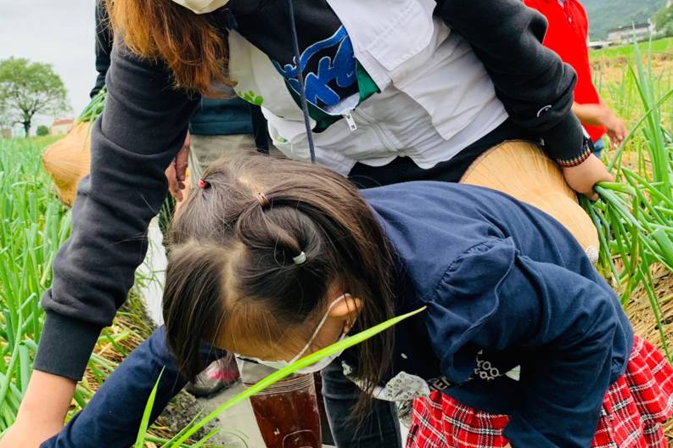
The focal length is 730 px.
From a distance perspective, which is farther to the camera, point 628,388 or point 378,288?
point 628,388

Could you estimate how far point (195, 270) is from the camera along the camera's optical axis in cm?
86

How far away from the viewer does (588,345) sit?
98cm

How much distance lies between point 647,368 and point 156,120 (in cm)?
90

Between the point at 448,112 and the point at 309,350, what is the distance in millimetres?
516

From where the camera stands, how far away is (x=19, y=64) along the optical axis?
45.0 m

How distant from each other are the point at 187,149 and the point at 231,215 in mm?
1501

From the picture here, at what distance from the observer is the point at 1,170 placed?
329 cm

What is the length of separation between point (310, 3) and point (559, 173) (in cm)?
59

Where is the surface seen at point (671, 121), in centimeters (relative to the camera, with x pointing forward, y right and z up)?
(276, 125, 38)

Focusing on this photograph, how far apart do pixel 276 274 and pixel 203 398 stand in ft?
4.60

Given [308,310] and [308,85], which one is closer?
[308,310]

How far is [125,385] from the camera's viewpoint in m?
1.06

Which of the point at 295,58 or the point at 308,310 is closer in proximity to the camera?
the point at 308,310

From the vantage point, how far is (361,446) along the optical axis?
141 cm

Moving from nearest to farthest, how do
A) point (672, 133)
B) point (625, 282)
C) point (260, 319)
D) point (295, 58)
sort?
point (260, 319) → point (295, 58) → point (625, 282) → point (672, 133)

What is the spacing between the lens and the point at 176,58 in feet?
3.68

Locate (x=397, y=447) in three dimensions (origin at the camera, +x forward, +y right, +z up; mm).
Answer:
(1452, 119, -439)

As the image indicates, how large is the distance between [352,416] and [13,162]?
129 inches

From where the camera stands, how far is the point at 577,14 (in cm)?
239

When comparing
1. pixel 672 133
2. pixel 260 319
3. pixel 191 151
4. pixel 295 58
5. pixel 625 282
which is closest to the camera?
pixel 260 319

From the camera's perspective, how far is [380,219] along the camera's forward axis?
0.98 meters

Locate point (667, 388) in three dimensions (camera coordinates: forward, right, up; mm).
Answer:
(1235, 543, -269)
